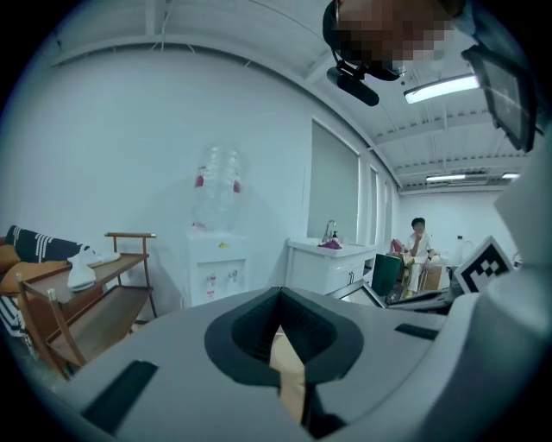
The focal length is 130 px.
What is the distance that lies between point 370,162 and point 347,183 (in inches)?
46.88

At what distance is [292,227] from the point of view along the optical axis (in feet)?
4.111

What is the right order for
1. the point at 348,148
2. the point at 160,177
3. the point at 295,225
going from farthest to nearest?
1. the point at 348,148
2. the point at 295,225
3. the point at 160,177

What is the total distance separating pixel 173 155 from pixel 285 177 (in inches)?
37.71

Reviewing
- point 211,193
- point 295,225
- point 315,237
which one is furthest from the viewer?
point 315,237

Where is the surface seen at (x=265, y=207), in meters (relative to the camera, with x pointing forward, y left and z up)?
(1.103, 0.105, 0.117)

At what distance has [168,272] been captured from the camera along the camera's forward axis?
0.737 meters

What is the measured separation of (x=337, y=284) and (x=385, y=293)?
139.6cm

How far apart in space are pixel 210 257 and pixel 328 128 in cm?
222.4

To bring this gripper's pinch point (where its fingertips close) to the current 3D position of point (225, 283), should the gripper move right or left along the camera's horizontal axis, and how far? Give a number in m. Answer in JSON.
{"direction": "left", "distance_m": 0.262}

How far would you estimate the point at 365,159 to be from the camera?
87.23 inches

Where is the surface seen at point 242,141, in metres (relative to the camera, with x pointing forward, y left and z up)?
(0.996, 0.297, 0.686)

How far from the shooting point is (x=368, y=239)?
2.157m

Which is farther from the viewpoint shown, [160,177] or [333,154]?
[333,154]

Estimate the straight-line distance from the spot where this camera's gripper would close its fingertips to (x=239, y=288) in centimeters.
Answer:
62.7

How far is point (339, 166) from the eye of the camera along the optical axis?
1.844 meters

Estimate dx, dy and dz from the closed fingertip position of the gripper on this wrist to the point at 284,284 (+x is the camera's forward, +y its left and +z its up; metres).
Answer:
(1.087, -0.057, -0.562)

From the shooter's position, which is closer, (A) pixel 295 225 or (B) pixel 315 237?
(A) pixel 295 225

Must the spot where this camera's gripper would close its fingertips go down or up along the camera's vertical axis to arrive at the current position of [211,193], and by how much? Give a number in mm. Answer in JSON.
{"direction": "up", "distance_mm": 184}

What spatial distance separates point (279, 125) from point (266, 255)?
1295mm

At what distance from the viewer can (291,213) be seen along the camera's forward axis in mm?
1250

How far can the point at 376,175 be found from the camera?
2.752 metres

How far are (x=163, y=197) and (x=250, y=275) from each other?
2.928ft

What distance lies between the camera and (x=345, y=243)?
1637mm

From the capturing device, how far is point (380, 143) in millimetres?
1948

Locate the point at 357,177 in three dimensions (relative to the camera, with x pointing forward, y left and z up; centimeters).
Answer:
(219.6, -152.2, 83.7)
